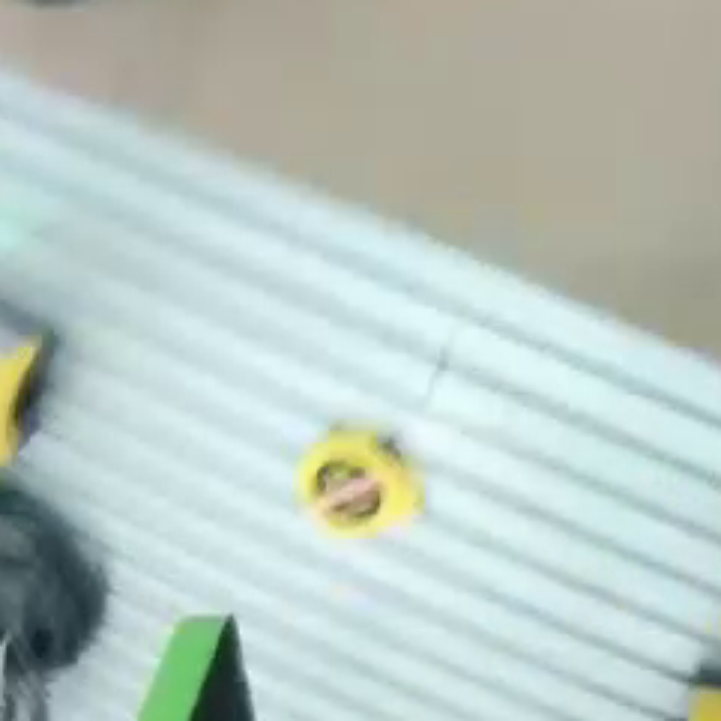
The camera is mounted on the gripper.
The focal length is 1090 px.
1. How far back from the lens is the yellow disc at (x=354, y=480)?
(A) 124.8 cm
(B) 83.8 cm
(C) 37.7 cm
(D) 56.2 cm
(D)
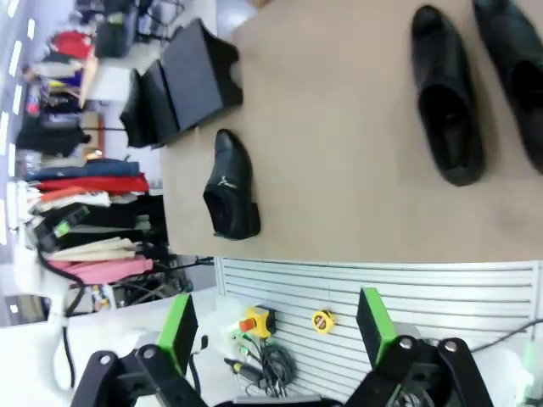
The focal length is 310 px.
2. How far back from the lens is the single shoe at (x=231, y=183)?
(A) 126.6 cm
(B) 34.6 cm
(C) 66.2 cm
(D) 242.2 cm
(C)
